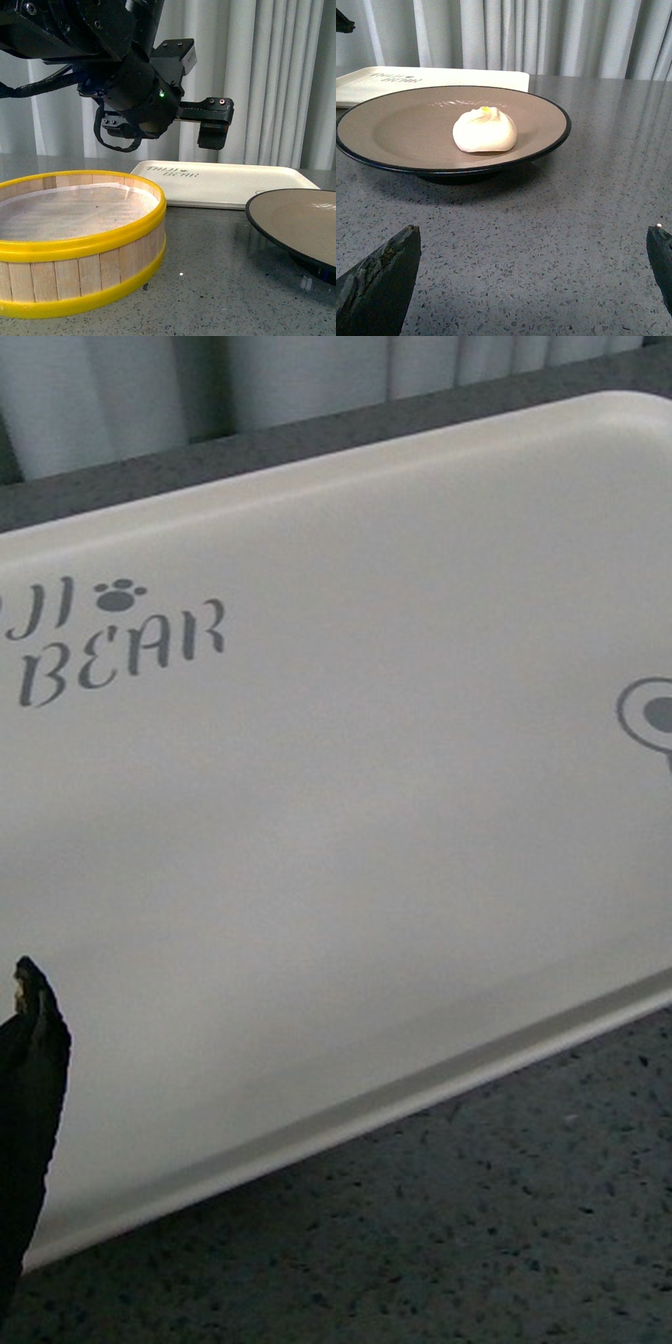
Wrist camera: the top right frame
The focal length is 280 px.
> Looking at this photo, what's the depth of the black-rimmed beige plate at (386, 126) (meters)? Digits only.
0.291
> Looking at this photo, what's the depth of the cream-white bun at (485, 130) (meters)? Digits only.
0.246
> Looking at this photo, what's the depth of the spot at pixel (365, 248) (meters)? Digits only.
0.190
> Looking at this photo, what's the depth of the spot at pixel (447, 200) (meters)? Digits only.
0.239
